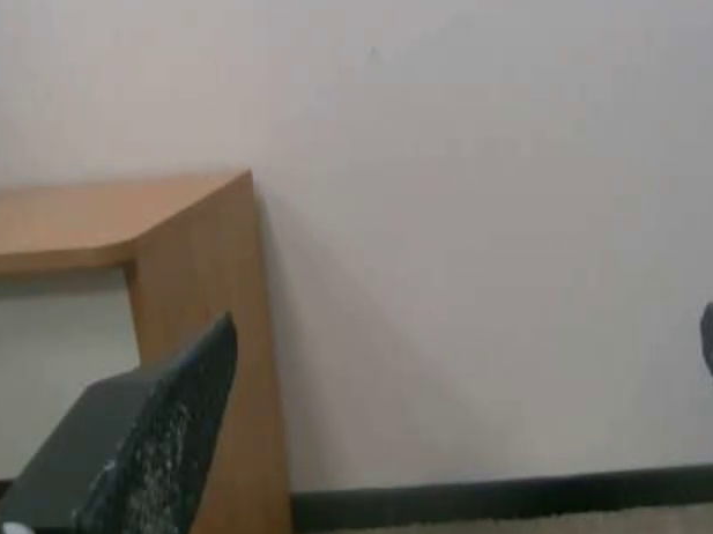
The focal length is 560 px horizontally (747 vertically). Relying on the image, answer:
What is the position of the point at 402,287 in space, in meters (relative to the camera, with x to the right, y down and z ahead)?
(0.070, 0.023, 0.817)

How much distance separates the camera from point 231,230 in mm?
705

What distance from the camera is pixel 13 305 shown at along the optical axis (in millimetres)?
511

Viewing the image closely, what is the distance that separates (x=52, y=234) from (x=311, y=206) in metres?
0.345

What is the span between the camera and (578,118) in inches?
29.19

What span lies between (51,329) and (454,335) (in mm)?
515

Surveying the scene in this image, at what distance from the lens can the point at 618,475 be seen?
84.0cm

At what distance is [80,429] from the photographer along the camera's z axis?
0.093 m

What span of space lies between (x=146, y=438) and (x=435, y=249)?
723 mm

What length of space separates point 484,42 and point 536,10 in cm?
7.3

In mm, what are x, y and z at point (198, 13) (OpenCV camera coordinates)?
(-202, -246, 771)

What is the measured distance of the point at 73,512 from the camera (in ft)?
0.255

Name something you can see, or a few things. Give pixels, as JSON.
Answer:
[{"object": "table", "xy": [39, 215]}]

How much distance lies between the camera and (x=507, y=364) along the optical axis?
0.824m

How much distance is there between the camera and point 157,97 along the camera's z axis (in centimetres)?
79.8

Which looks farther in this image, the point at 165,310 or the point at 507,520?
the point at 507,520

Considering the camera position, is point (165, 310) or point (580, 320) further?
point (580, 320)

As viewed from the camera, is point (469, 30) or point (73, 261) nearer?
point (73, 261)
